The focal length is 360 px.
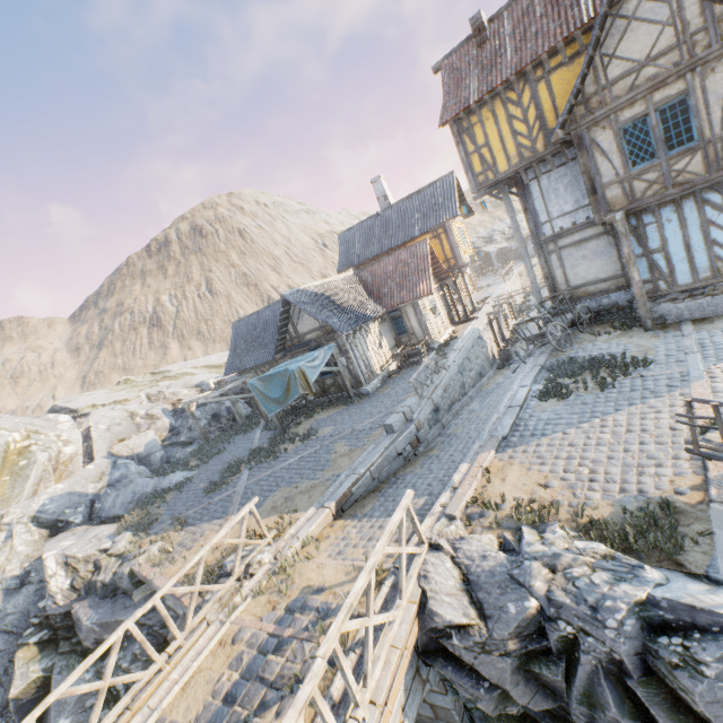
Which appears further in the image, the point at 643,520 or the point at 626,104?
the point at 626,104

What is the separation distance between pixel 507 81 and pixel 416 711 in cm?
1812

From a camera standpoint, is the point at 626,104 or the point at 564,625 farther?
the point at 626,104

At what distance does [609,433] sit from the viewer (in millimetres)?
7969

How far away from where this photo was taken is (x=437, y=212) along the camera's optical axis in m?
24.5

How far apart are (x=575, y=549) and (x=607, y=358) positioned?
8.23m

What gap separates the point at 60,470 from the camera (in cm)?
1922

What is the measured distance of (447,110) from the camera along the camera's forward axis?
15.0 m

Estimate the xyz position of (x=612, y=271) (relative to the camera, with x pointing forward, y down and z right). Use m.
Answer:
(14.37, -3.57, 9.99)

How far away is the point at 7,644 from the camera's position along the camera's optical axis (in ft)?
41.8

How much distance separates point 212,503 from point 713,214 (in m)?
18.5

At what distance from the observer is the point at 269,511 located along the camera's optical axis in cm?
1094

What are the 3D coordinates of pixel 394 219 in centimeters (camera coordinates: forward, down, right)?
(2677, -1050, 247)

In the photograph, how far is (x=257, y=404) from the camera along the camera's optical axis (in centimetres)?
2203

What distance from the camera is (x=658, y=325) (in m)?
12.3

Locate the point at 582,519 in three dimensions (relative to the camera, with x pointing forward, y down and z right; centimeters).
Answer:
(612, 267, 374)

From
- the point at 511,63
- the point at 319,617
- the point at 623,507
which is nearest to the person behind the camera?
the point at 623,507

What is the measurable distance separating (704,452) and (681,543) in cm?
134

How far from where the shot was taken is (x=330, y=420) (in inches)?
670

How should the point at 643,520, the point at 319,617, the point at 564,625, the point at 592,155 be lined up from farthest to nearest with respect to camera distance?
the point at 592,155 > the point at 319,617 > the point at 643,520 > the point at 564,625

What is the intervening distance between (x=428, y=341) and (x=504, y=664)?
56.5 ft

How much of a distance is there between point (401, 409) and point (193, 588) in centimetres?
803

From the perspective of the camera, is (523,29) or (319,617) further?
(523,29)
